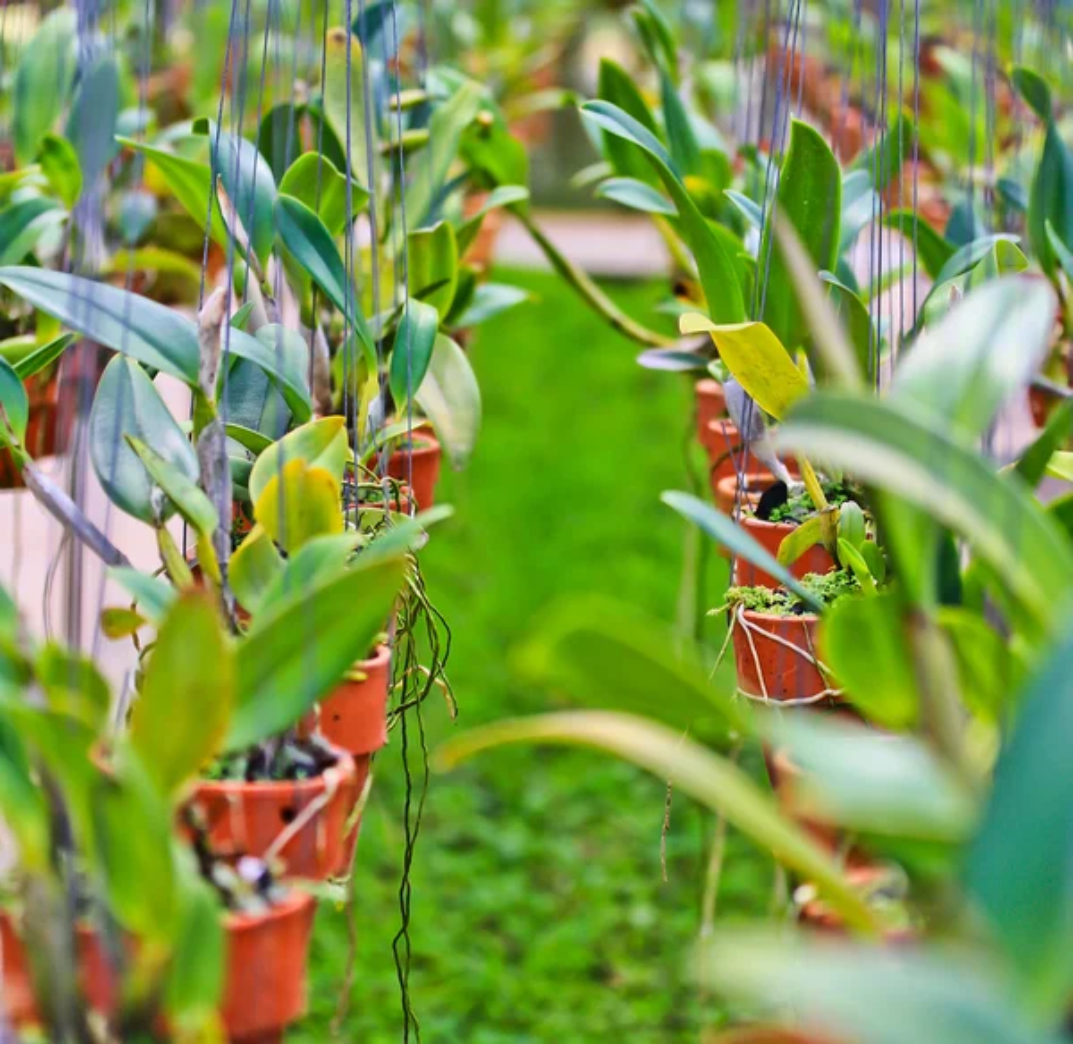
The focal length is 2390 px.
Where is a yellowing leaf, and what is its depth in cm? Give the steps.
Location: (753, 362)
Edge pixels: (689, 313), (796, 399)
Apparent size = √((796 - 689)² + (399 - 313)²) = 137 px
Real size ≈ 11.9 cm
Depth = focal length × real size / apparent size = 2390 × 11.9 / 137 = 207.6 cm
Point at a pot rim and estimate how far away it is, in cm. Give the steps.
Location: (279, 783)
Edge pixels: (190, 798), (356, 769)
Apparent size = √((356 - 190)² + (798 - 769)²) = 169 px
Real size ≈ 11.6 cm
Depth = focal length × real size / apparent size = 2390 × 11.6 / 169 = 164.0 cm
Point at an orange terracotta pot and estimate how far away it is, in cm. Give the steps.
Location: (281, 810)
Edge pixels: (202, 817), (349, 817)
Apparent size = 349 - 202 = 147 px
Real size ≈ 10.1 cm
Depth = focal length × real size / apparent size = 2390 × 10.1 / 147 = 164.2 cm
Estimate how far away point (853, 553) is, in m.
2.033
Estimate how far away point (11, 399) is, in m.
2.005
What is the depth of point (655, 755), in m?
1.309
